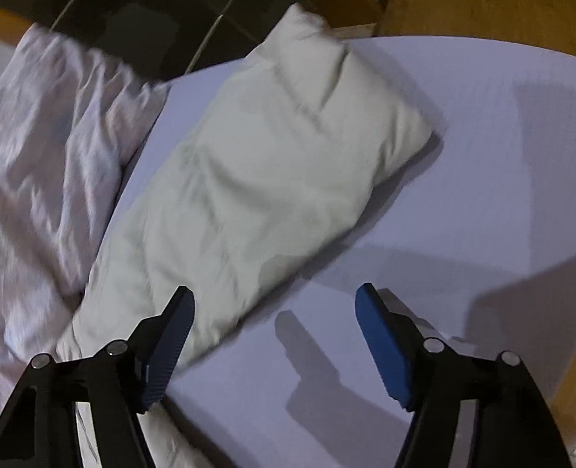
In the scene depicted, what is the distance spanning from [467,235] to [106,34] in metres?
0.96

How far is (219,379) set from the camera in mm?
169

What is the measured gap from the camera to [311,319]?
0.14m

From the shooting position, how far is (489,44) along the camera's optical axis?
0.10 meters

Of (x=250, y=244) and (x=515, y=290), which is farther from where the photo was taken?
(x=250, y=244)

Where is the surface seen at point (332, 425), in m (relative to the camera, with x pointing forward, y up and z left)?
(0.119, -0.096, -0.023)

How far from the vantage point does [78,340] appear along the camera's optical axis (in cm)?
33.6

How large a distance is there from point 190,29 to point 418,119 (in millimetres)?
968

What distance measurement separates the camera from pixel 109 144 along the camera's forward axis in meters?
0.32

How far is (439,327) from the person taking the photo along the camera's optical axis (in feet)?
0.34

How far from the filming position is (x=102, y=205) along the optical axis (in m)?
0.35

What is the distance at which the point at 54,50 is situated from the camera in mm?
280

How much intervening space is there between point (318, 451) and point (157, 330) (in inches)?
4.18

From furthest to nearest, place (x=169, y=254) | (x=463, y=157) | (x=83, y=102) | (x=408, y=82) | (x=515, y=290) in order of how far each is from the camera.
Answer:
(x=83, y=102)
(x=169, y=254)
(x=408, y=82)
(x=463, y=157)
(x=515, y=290)

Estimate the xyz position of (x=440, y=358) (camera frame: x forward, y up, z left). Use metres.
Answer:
(0.070, -0.037, -0.045)

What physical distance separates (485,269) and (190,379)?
0.20m

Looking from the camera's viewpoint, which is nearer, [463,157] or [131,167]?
[463,157]

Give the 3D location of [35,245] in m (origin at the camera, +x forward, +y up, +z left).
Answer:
(0.314, -0.026, 0.388)

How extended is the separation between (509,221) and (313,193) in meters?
0.09

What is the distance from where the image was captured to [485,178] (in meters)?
0.10

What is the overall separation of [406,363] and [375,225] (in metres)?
0.07

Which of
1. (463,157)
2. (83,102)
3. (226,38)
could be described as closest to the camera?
(463,157)
